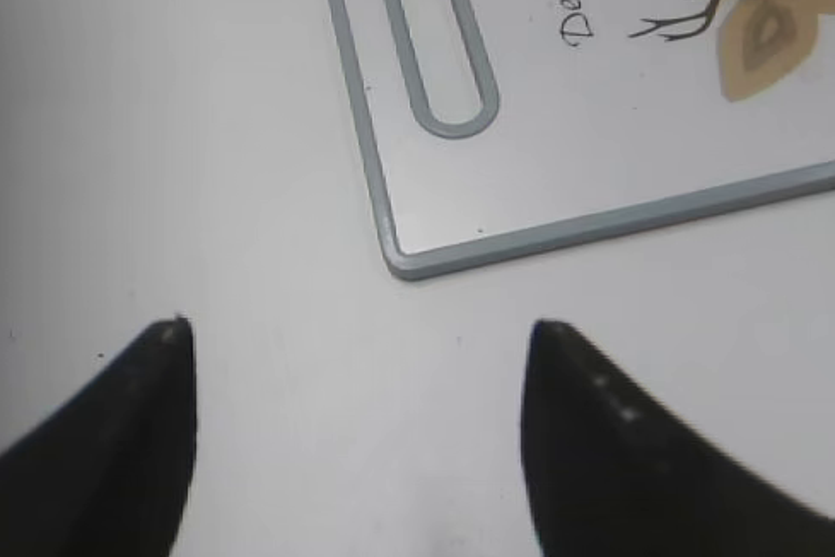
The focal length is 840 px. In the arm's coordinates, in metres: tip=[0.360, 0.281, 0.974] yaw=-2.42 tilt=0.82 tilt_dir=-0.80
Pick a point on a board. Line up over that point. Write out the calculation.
Board: pixel (525, 170)
Spot straight below the gripper: (375, 504)
Gap right in the image ≈ 0.065 m
Gap up in the image ≈ 0.132 m
Image right, in the arm's axes = (cos(yaw), sin(yaw)) = (cos(-2.42), sin(-2.42)) = (-0.751, -0.661)
Image up, in the arm's axes = (-sin(yaw), cos(yaw)) = (0.661, -0.751)
Move = gap right × image right + gap up × image up = 0.065 × (-0.751, -0.661) + 0.132 × (0.661, -0.751) = (0.038, -0.142) m
Target = tip + move = (0.360, 0.281) + (0.038, -0.142) = (0.398, 0.139) m
Distance to move = √(0.038² + (-0.142)²) = 0.147 m
Lined up already (within 0.02 m)? 0.147 ≥ 0.02, so no
